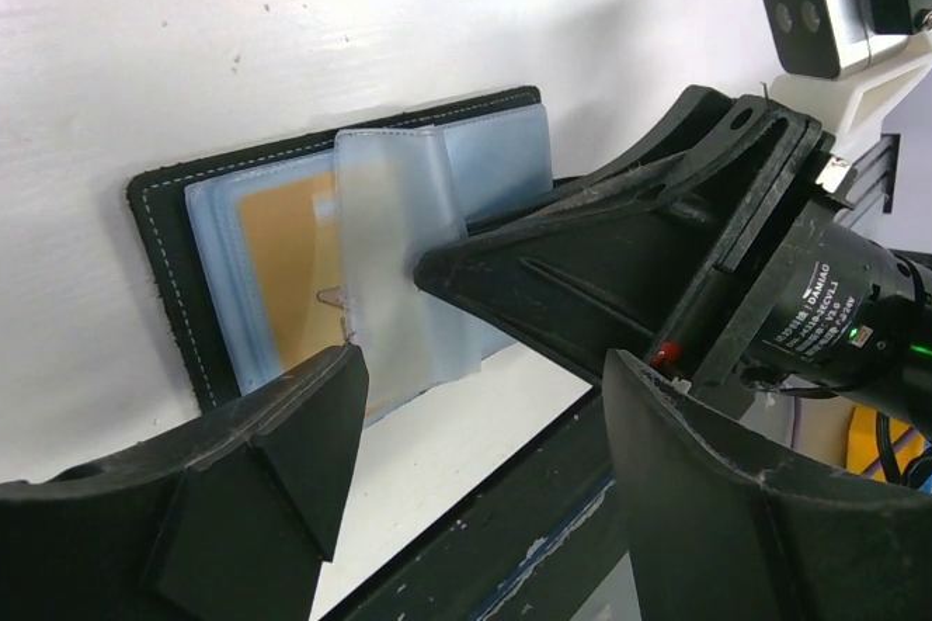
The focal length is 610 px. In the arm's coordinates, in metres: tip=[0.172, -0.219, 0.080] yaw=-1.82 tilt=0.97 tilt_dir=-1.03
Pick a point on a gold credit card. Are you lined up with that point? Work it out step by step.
Gold credit card: pixel (288, 214)
Spot straight below the gripper: (339, 305)
Gap right in the image: about -0.014 m
Gap up in the image: about 0.031 m
Image right, in the arm's axes = (cos(yaw), sin(yaw)) = (cos(-1.82), sin(-1.82)) = (-0.247, -0.969)
Image up, in the arm's axes = (-sin(yaw), cos(yaw)) = (0.969, -0.247)
Move = gap right * image right + gap up * image up = -0.014 * (-0.247, -0.969) + 0.031 * (0.969, -0.247) = (0.033, 0.006) m
New position = tip + move = (0.172, -0.219) + (0.033, 0.006) = (0.205, -0.213) m
Length of the move = sqrt(0.033^2 + 0.006^2) = 0.034 m
Lined up (within 0.02 m)? 0.034 >= 0.02, so no
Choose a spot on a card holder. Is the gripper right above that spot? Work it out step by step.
Card holder: pixel (159, 186)
Spot straight below the gripper: (339, 305)
Gap right in the image: about -0.046 m
Gap up in the image: about 0.041 m
Image right, in the arm's axes = (cos(yaw), sin(yaw)) = (cos(-1.82), sin(-1.82)) = (-0.247, -0.969)
Image up, in the arm's axes = (-sin(yaw), cos(yaw)) = (0.969, -0.247)
Move = gap right * image right + gap up * image up = -0.046 * (-0.247, -0.969) + 0.041 * (0.969, -0.247) = (0.051, 0.034) m
New position = tip + move = (0.172, -0.219) + (0.051, 0.034) = (0.223, -0.185) m
Length of the move = sqrt(0.051^2 + 0.034^2) = 0.061 m
Lined up (within 0.02 m)? 0.061 >= 0.02, so no
